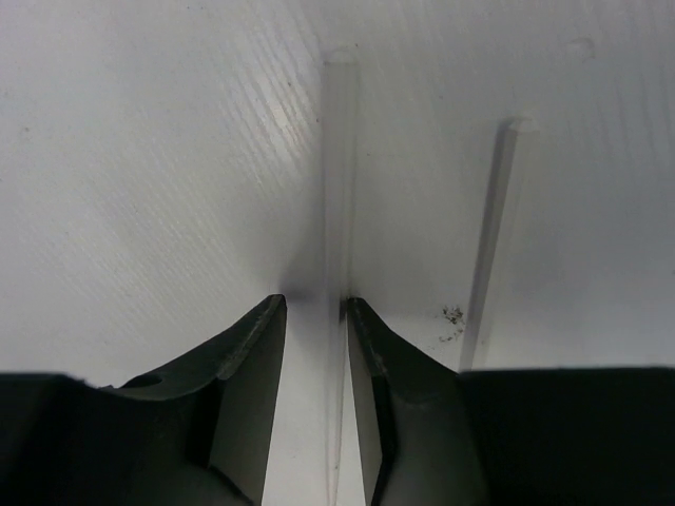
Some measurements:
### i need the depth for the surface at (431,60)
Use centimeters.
10.4 cm

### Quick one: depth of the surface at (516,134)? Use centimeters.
11.0 cm

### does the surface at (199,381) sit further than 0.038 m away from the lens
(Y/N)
Y

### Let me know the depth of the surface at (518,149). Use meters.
0.112 m

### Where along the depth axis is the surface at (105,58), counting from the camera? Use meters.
0.119 m

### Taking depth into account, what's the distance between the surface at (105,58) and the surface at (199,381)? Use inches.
4.0 in

